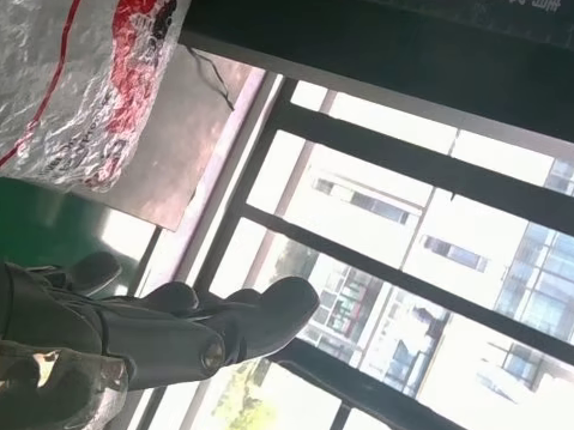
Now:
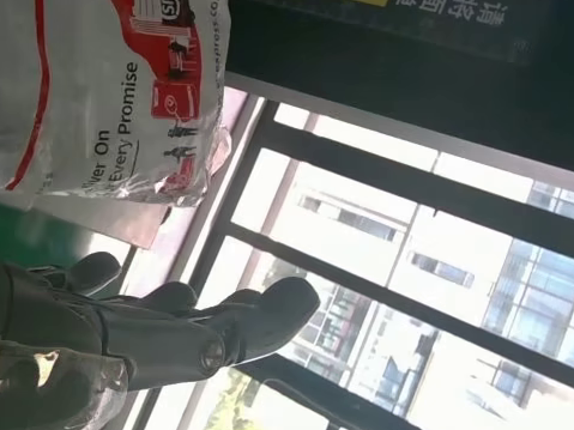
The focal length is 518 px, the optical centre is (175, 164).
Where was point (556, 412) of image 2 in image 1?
[567, 398]
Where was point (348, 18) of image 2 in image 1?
[396, 2]
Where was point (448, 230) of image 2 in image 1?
[463, 214]
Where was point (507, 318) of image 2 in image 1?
[520, 302]
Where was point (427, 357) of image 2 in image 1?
[437, 340]
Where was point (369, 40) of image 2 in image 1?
[418, 24]
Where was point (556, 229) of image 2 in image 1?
[573, 213]
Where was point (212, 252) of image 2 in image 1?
[227, 233]
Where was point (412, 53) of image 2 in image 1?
[463, 38]
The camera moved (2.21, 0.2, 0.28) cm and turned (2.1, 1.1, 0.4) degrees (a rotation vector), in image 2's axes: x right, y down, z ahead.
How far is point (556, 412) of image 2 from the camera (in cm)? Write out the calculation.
In image 1: (567, 398)
Lens distortion: too large to triangulate
Estimated depth ~ 238.7 cm
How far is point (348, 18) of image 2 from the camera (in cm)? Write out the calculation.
In image 1: (396, 2)
Lens distortion: small
Corrected for the turn = (396, 2) rotated by (-2.1, -1.1, -0.4) degrees = (381, 22)
Parallax in x = 381 - 348 = 33 px
Pixels from centre = 381 - 175 = 206 px
Depth = (focal length * move right - pixels from centre * move ahead) / parallax = (518 * 2.21 - 206 * 0.28) / 33 = (1144.78 - 57.68) / 33 = 1087.1 / 33 = 32.9 cm
